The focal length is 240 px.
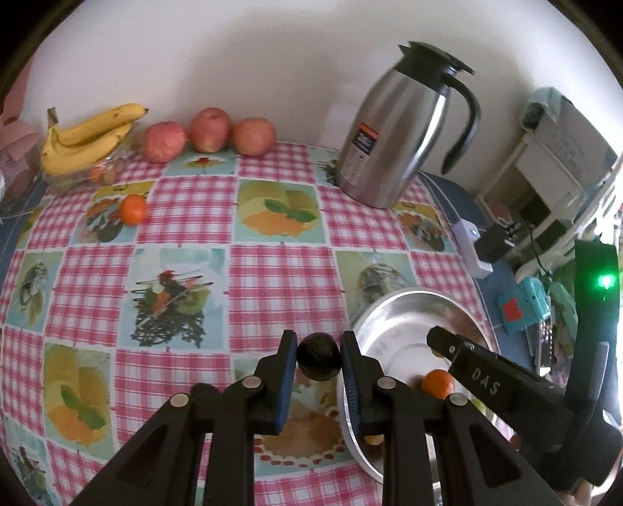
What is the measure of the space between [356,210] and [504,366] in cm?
30.6

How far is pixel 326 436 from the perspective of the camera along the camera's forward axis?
0.615 ft

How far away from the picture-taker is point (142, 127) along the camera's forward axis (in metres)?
0.284

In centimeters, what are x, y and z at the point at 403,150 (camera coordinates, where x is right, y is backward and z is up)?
(12.3, -28.6, 17.3)

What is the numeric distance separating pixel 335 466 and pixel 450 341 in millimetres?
156

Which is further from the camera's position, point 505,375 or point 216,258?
point 216,258

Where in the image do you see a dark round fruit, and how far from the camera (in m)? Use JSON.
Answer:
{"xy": [319, 360], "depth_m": 0.113}

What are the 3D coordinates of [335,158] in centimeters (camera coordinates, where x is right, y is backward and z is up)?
(3.8, -42.3, 22.4)

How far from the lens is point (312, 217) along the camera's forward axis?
1.036ft

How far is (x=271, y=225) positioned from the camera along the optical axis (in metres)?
0.291

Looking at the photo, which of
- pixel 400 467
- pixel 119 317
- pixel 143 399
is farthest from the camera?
pixel 119 317

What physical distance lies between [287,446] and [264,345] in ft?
0.329

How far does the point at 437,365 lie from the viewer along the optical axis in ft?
0.840

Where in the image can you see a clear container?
(84,171)

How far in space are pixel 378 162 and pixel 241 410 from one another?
0.335 meters

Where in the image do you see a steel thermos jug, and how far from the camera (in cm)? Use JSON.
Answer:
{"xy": [393, 136], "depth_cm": 27.3}

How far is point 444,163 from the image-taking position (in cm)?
25.9

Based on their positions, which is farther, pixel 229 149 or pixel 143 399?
pixel 229 149

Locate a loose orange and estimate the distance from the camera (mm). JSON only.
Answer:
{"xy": [133, 209], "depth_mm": 216}

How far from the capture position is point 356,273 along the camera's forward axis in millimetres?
291

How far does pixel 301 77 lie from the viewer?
301 mm

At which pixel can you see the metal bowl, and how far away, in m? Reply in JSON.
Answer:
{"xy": [389, 308], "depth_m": 0.251}
